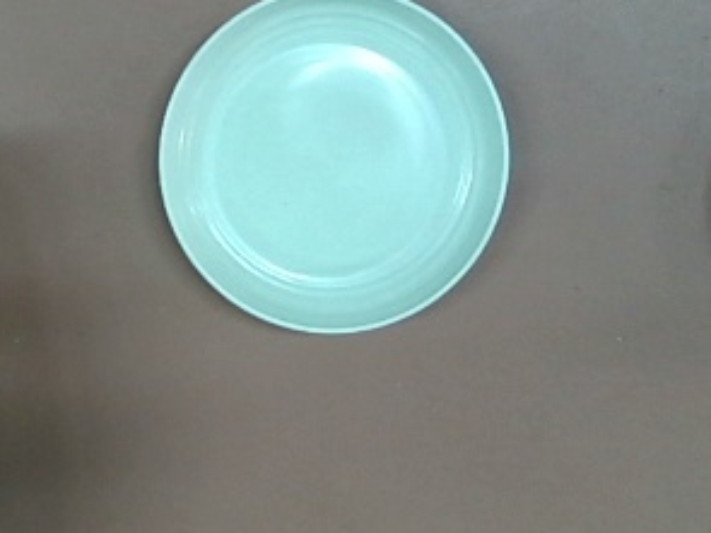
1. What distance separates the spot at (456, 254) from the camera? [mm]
561
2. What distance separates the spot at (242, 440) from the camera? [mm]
584
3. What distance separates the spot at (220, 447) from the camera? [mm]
583
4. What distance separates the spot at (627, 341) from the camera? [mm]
597
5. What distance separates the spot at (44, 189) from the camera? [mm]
545
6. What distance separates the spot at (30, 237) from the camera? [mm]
549
